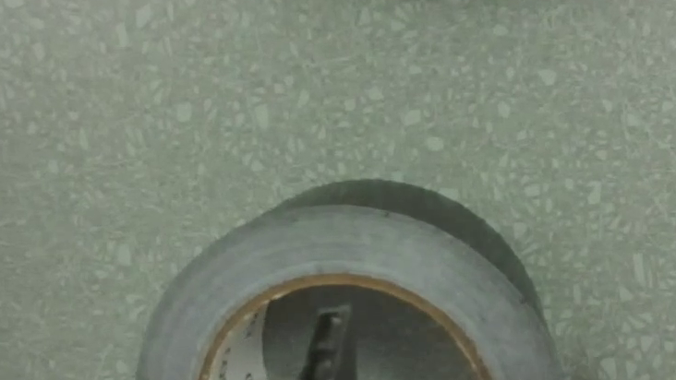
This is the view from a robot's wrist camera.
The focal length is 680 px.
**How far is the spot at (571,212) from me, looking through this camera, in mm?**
Approx. 206mm.

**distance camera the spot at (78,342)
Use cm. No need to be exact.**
Approx. 25cm.

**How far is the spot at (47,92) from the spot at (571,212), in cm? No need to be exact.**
Approx. 17cm.

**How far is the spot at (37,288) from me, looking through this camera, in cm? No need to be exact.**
Approx. 25cm.

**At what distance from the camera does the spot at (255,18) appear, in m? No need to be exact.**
Approx. 0.22m.

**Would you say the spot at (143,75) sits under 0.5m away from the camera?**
Yes.

